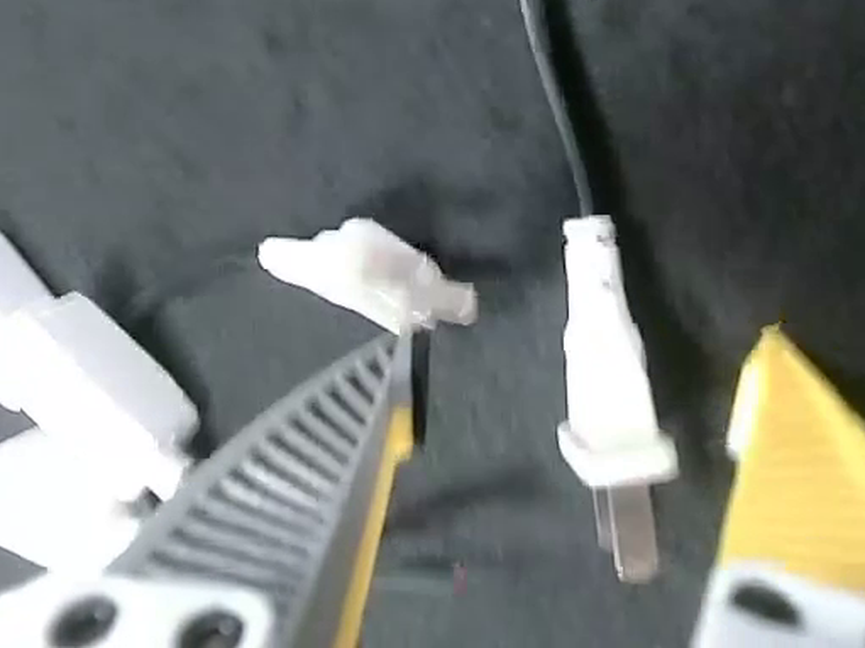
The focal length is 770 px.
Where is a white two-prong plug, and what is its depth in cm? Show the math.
Location: (613, 445)
Endpoints: (565, 260), (653, 576)
Size in the image = √((653 − 565)² + (576 − 260)²) = 328 px
Real size ≈ 5.4 cm
Distance from the camera = focal length × real size ÷ size in the image = 770 × 5.4 ÷ 328 = 12.7 cm
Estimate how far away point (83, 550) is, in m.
0.20
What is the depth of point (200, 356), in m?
0.18
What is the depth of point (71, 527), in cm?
20.4
